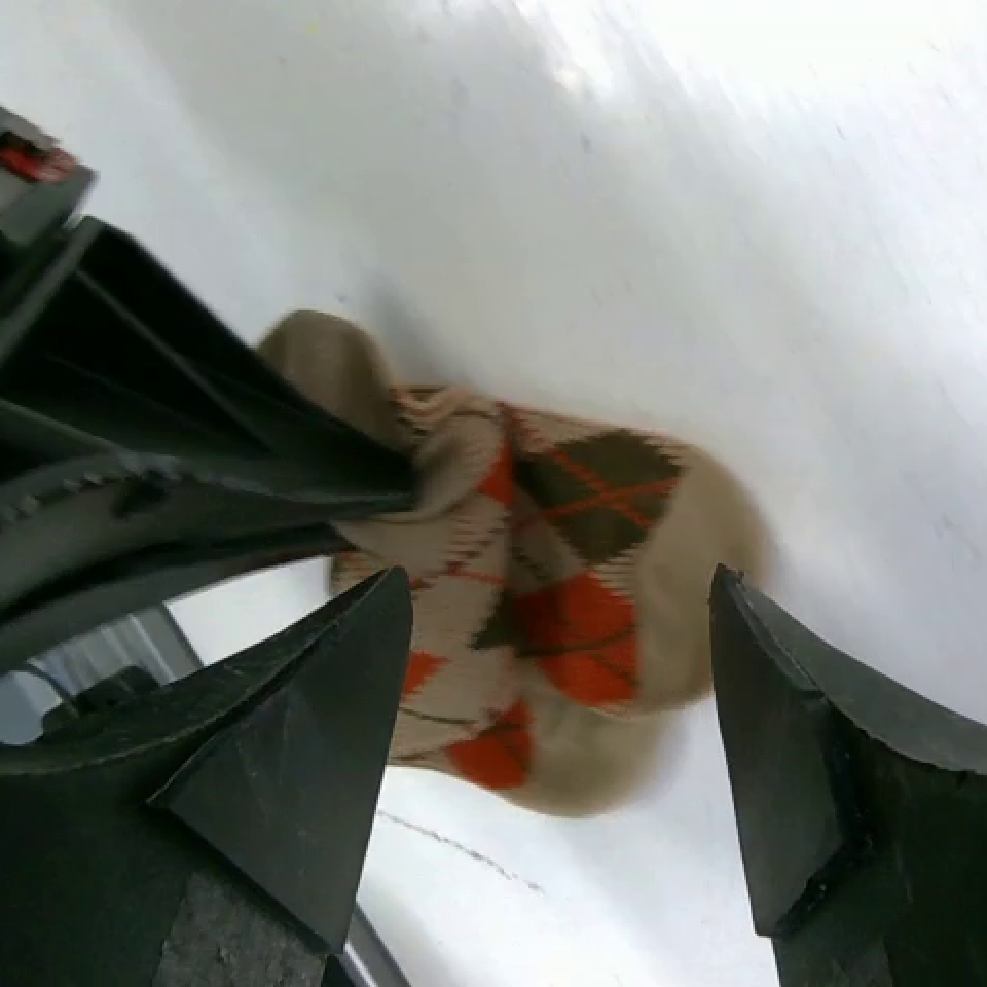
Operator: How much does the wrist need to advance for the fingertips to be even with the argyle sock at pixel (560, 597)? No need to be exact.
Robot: 3 cm
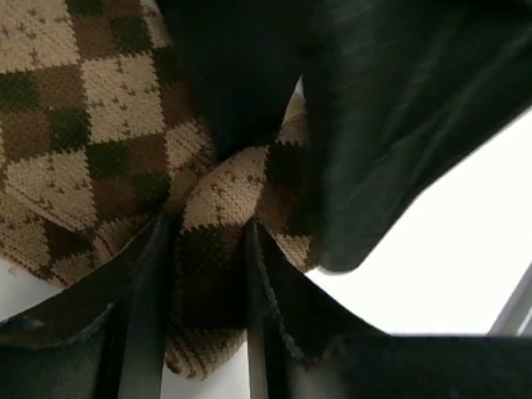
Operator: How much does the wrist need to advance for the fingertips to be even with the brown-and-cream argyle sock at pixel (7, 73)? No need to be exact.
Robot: 3 cm
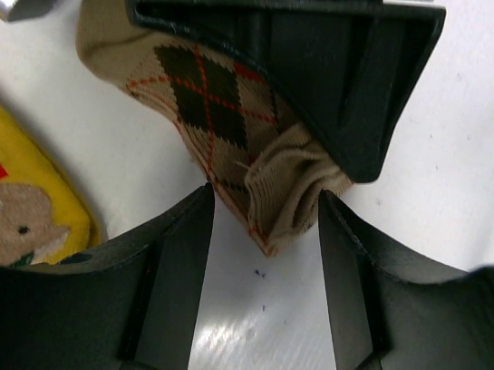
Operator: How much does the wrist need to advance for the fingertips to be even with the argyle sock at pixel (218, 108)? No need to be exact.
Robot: 4 cm
